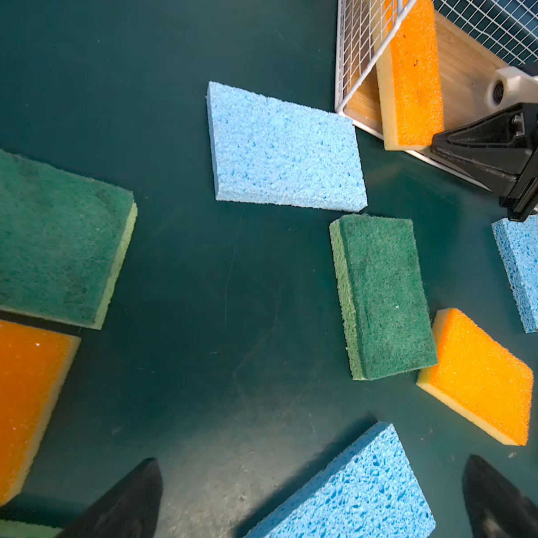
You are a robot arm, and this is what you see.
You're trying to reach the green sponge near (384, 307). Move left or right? Easy: right.
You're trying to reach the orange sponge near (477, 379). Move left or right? Easy: right.
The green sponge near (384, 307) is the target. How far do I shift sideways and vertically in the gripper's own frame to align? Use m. It's 0.052 meters right and 0.026 meters down.
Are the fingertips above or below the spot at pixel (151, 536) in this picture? The fingertips appear above the spot at pixel (151, 536) in the picture.
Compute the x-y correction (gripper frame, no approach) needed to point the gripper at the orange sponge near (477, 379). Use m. It's 0.137 meters right and 0.092 meters down.
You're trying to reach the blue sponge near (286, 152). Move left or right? Easy: left.
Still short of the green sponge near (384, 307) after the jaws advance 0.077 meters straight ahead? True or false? True
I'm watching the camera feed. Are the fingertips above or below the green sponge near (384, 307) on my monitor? In the image, the fingertips are below the green sponge near (384, 307).
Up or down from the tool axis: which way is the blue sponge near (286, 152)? Go up.
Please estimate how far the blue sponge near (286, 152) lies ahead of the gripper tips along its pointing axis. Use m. Roughly 0.171 meters ahead of the tips.
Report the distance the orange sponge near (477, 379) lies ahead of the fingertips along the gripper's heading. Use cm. Around 12.8 centimeters forward.
